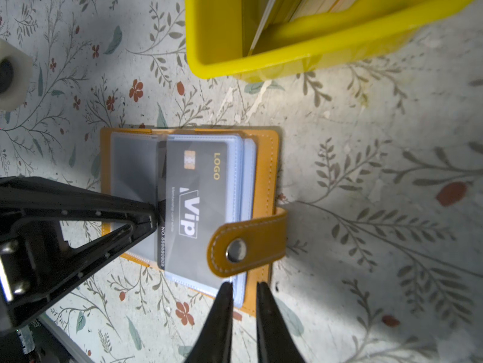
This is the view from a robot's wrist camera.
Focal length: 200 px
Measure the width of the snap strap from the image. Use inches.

0.9 inches.

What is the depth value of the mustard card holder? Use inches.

4.5 inches.

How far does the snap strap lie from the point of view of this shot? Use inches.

3.3 inches.

